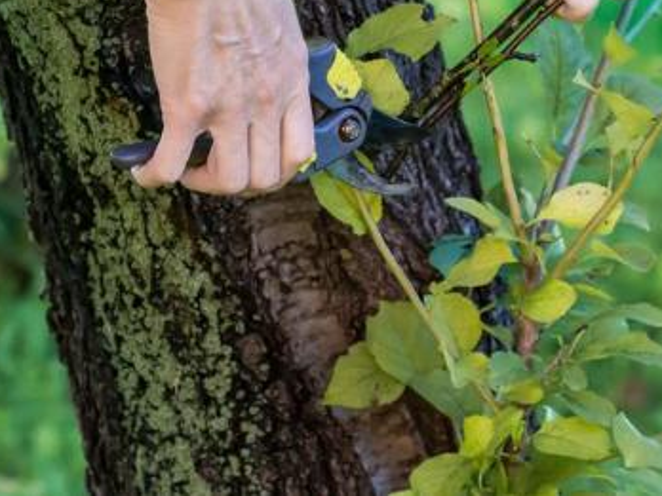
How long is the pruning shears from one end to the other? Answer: About 0.19 m
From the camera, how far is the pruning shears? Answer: About 1.77 m
